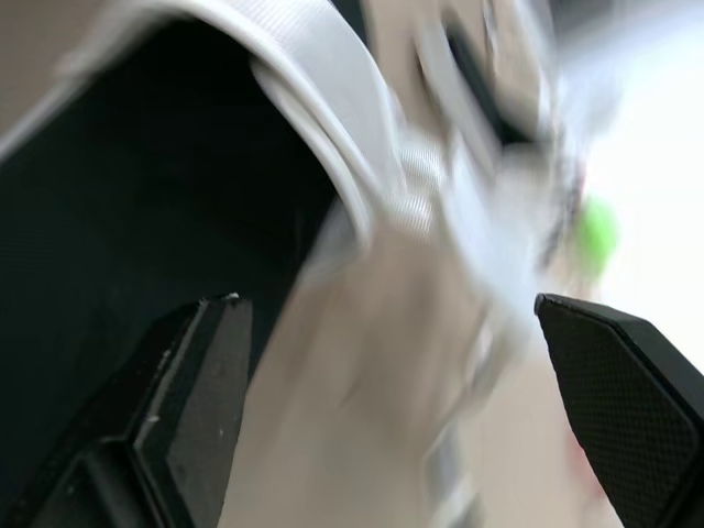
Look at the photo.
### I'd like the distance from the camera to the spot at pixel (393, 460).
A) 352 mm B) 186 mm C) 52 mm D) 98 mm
B

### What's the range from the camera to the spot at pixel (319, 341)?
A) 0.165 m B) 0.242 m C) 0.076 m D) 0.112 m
A

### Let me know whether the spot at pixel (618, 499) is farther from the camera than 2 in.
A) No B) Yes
B

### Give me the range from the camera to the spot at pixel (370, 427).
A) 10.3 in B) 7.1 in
B

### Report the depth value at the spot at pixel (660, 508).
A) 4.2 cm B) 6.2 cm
B

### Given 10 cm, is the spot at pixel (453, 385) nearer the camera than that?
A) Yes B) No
B

